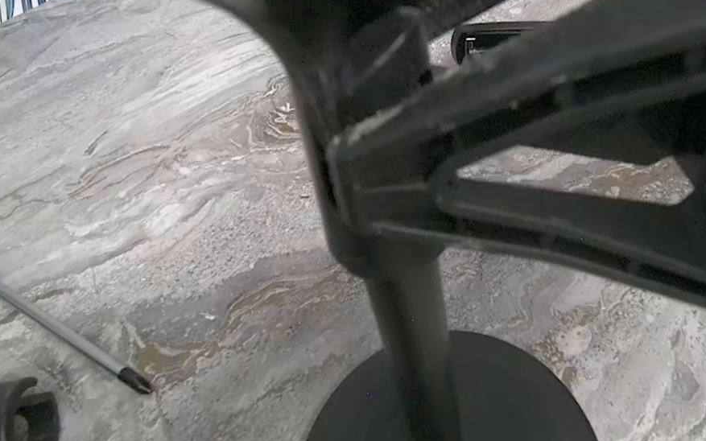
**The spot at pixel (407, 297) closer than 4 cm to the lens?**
no

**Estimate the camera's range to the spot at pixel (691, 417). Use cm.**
19.8 cm

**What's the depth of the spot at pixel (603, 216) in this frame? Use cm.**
7.6 cm

